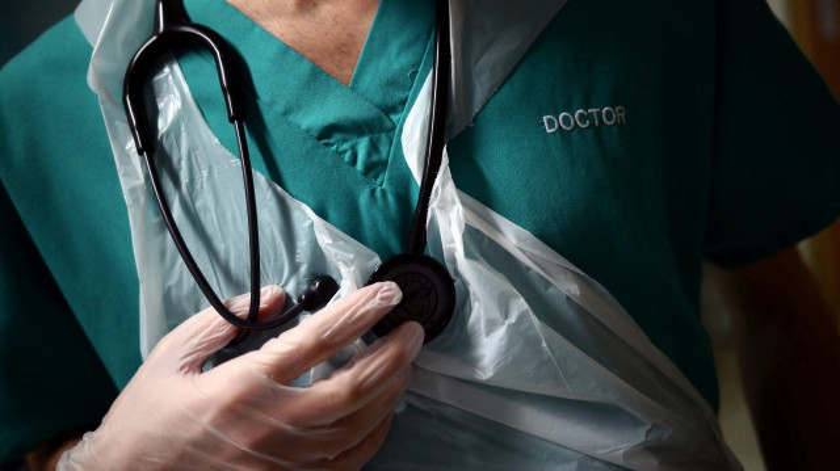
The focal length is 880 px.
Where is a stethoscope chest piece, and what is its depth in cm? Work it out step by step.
Location: (418, 293)
Edges: (399, 255), (437, 335)
Size in the image = √((437 - 399)² + (335 - 255)²) = 89 px
True size ≈ 4.4 cm
Depth = focal length × true size / size in the image = 880 × 4.4 / 89 = 43.5 cm
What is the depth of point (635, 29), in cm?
46.9
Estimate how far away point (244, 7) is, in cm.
48.0
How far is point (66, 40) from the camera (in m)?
0.509
